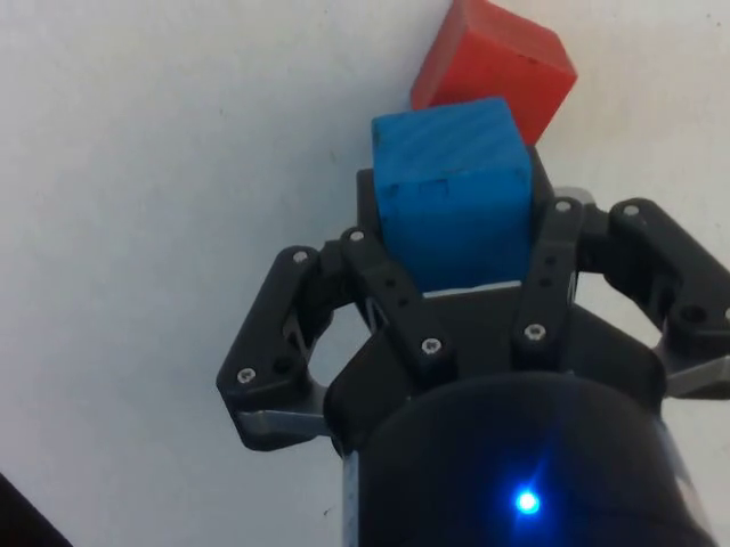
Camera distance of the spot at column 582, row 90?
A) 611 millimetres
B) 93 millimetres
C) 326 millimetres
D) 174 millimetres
C) 326 millimetres

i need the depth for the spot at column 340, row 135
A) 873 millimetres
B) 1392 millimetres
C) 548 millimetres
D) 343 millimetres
D) 343 millimetres

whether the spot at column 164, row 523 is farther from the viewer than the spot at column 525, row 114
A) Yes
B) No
A) Yes

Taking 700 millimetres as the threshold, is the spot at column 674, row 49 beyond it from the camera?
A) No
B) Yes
A) No

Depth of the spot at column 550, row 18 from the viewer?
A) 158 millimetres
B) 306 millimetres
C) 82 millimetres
B) 306 millimetres

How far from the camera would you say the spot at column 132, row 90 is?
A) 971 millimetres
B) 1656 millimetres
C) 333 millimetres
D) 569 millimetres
C) 333 millimetres

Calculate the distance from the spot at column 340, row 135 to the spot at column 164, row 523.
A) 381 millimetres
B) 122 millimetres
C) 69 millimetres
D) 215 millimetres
A) 381 millimetres

